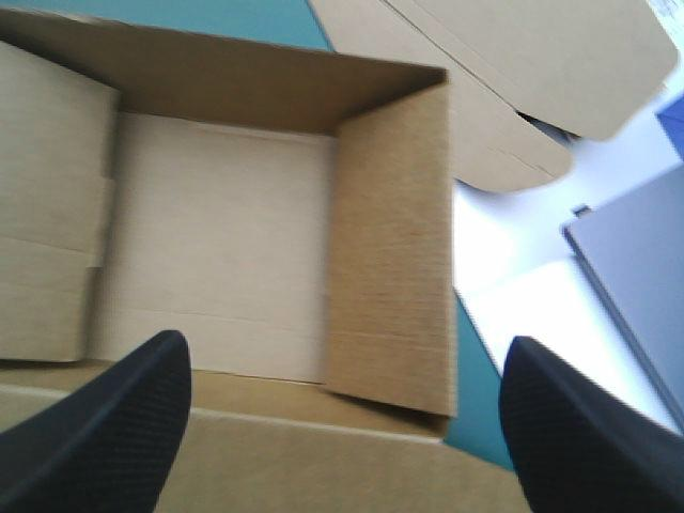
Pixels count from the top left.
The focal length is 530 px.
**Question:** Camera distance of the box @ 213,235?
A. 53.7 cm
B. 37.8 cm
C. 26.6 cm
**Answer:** B

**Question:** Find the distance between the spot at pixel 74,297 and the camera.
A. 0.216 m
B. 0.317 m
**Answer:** B

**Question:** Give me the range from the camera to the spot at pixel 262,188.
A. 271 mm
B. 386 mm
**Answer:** B

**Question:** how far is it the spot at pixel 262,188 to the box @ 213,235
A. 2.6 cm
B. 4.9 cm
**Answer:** B

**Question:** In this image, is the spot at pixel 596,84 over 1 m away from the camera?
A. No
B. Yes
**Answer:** A

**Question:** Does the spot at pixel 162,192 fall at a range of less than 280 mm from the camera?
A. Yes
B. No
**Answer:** B

